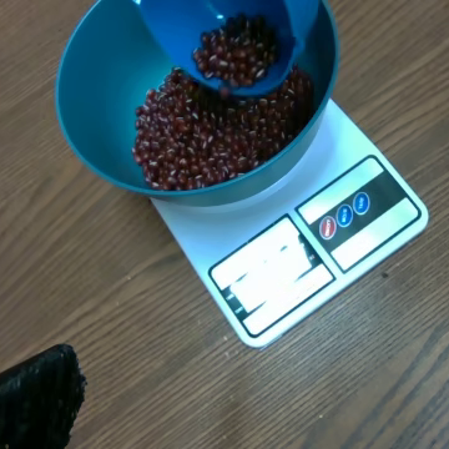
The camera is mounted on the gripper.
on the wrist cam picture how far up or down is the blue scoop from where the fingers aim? 0.078 meters up
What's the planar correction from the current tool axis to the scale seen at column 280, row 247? 0.001 meters to the right / 0.062 meters down
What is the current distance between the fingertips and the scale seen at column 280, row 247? 0.180 meters
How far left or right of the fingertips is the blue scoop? 0.067 meters to the left
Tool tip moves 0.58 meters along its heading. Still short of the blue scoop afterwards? no
